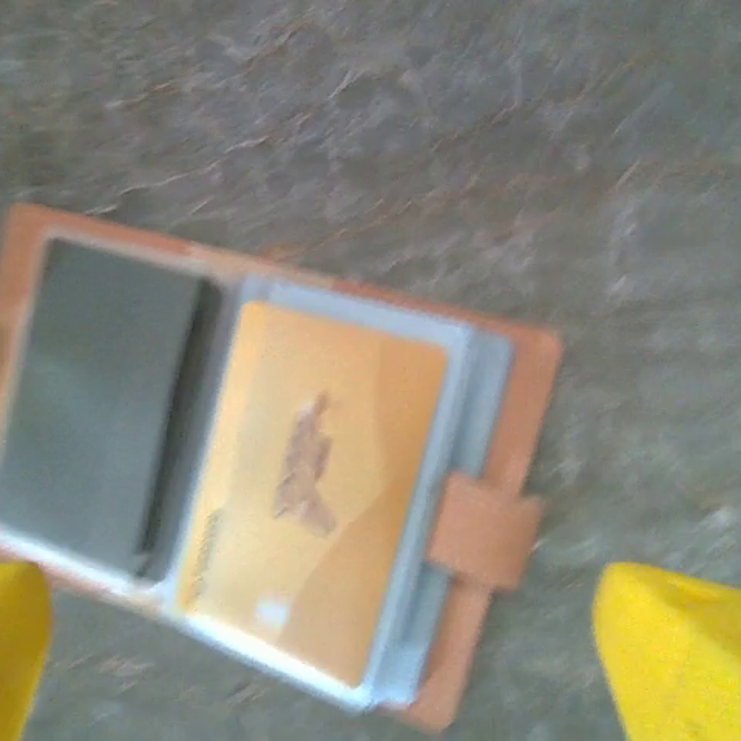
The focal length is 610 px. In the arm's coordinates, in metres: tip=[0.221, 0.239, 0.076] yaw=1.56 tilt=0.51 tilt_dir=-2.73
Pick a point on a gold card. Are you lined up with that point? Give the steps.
Gold card: pixel (326, 400)
Spot straight below the gripper: (370, 516)
Offset right in the image ≈ -0.010 m
Offset up in the image ≈ 0.028 m
Image right, in the arm's axes = (cos(yaw), sin(yaw)) = (cos(1.56), sin(1.56)) = (0.011, 1.000)
Image up, in the arm's axes = (-sin(yaw), cos(yaw)) = (-1.000, 0.011)
Move = offset right × image right + offset up × image up = -0.010 × (0.011, 1.000) + 0.028 × (-1.000, 0.011) = (-0.028, -0.010) m
Goal = tip + move = (0.221, 0.239) + (-0.028, -0.010) = (0.193, 0.229) m
Distance to move = √((-0.028)² + (-0.010)²) = 0.030 m
Lined up (within 0.02 m)? 0.030 ≥ 0.02, so no
